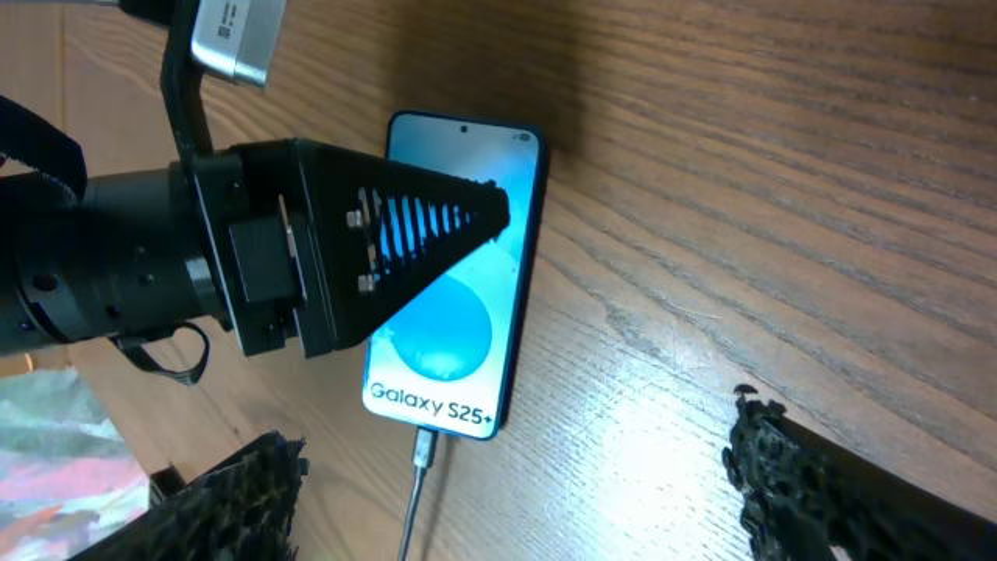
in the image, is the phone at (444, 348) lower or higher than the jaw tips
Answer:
higher
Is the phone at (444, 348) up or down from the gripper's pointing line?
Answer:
down
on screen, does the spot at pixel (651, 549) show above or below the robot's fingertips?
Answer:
below
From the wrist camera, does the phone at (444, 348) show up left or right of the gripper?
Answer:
left
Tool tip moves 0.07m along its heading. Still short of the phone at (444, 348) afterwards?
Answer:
yes
